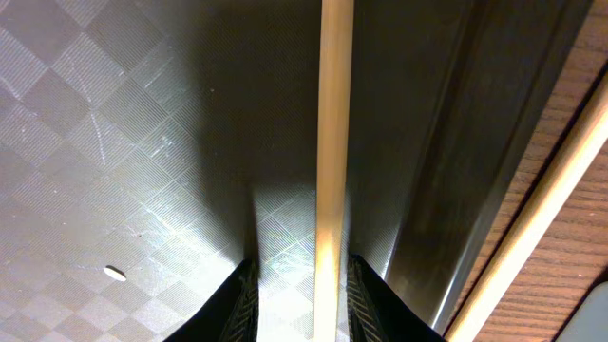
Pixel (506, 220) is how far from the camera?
around 9.4 centimetres
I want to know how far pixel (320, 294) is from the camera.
around 9.4 centimetres
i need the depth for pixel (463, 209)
around 9.0 centimetres
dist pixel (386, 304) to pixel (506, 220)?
around 5.8 centimetres
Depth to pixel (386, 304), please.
around 6.1 centimetres
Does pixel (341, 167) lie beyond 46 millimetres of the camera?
yes
